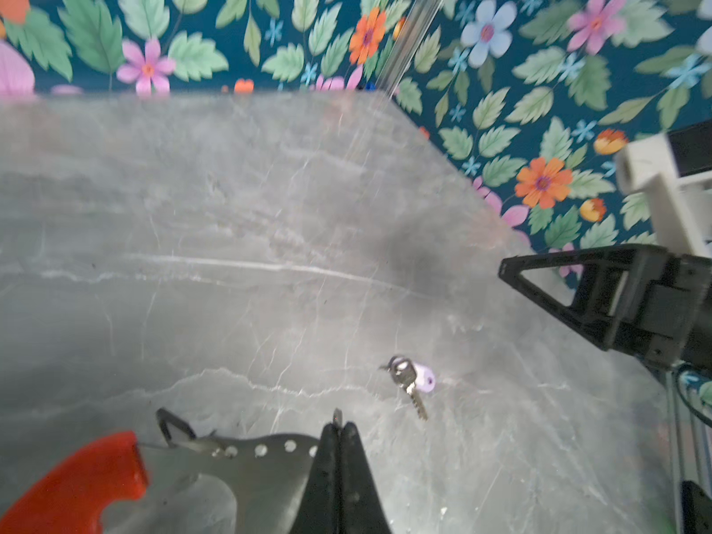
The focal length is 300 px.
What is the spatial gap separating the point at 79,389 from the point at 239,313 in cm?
10.5

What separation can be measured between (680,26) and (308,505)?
651 mm

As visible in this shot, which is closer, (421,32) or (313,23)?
(313,23)

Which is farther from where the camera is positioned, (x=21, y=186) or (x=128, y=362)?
(x=21, y=186)

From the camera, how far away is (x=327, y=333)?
271 millimetres

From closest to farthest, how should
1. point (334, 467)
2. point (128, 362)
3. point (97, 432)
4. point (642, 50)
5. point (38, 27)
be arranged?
point (334, 467), point (97, 432), point (128, 362), point (38, 27), point (642, 50)

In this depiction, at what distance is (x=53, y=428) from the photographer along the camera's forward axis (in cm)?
15.8

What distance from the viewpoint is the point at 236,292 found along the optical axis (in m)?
0.25

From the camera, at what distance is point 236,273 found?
0.26 meters

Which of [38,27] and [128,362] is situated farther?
[38,27]

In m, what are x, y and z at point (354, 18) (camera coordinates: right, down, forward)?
(-0.003, -0.380, 0.492)

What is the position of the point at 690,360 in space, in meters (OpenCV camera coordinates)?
(0.202, 0.053, 0.191)

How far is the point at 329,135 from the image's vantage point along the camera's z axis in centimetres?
44.7

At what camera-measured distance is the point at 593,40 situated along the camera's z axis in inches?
18.31

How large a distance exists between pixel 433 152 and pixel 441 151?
0.313 feet

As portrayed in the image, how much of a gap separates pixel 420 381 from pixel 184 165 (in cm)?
30.7

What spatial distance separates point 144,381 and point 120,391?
0.01 metres

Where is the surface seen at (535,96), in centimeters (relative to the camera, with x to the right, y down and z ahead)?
(30.6, -27.3, 52.9)

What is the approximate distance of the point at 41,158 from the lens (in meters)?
0.23

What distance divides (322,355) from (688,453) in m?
0.55

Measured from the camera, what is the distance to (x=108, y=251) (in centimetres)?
22.0

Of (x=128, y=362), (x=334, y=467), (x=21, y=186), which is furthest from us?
(x=21, y=186)

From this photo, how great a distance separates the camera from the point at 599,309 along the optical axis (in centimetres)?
20.3
